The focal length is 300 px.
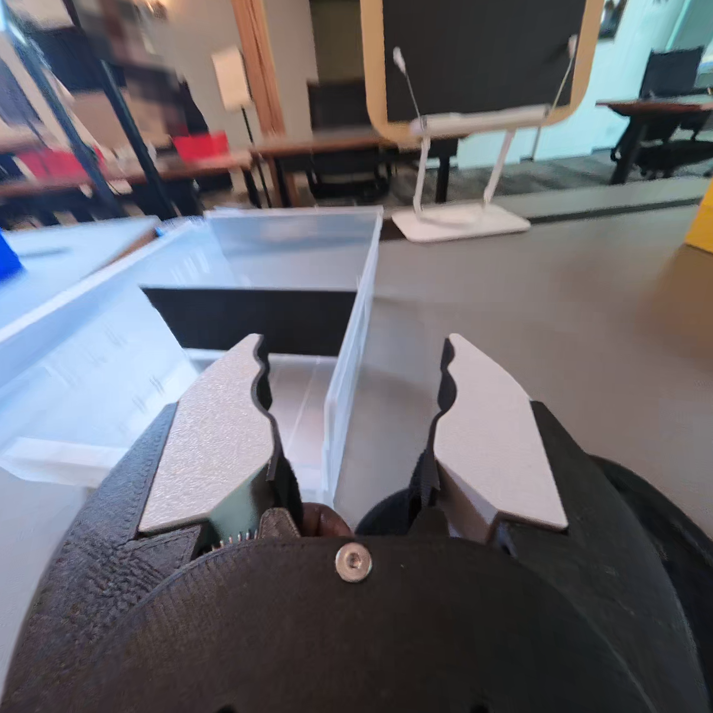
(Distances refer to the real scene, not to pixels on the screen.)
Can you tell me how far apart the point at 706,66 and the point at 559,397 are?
611.5cm

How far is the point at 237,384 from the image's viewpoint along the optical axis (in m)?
0.094

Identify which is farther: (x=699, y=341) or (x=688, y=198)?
(x=688, y=198)

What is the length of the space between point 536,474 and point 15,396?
261 millimetres

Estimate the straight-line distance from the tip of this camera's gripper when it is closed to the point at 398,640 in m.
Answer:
0.113

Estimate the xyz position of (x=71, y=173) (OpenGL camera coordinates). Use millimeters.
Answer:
(-1473, 942, -1544)

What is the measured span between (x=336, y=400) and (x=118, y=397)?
0.664 ft

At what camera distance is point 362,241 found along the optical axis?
33.5 cm

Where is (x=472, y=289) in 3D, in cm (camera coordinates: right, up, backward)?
(14.9, 8.6, -38.2)

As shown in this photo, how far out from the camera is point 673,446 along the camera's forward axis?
8.06 inches

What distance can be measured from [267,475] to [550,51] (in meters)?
0.657

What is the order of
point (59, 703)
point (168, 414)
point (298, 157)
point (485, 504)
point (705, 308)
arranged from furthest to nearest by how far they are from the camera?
1. point (298, 157)
2. point (705, 308)
3. point (168, 414)
4. point (485, 504)
5. point (59, 703)

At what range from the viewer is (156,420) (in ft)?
0.270

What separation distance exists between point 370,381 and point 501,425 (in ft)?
0.632

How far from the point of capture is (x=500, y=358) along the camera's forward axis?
282 mm

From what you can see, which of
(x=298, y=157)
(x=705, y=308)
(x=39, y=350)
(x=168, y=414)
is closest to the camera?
(x=168, y=414)

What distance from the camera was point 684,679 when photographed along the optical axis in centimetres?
4.1

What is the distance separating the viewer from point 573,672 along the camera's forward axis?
3.9 cm

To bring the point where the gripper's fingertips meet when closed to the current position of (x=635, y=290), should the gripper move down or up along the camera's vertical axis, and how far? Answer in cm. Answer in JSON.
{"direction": "up", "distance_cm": 6.9}

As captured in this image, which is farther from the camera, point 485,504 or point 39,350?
point 39,350

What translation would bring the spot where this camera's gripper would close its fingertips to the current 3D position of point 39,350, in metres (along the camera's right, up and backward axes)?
(-0.196, -0.006, -0.042)

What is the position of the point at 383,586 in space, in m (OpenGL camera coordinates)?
(0.004, -0.036, -0.047)

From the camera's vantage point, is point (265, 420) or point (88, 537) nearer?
point (88, 537)

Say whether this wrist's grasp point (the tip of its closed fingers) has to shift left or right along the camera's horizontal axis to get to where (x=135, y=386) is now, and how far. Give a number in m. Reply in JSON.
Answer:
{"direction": "left", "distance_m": 0.183}

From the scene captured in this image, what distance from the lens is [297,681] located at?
3.8 centimetres

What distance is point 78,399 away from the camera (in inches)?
8.13

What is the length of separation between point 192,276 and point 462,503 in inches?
13.28
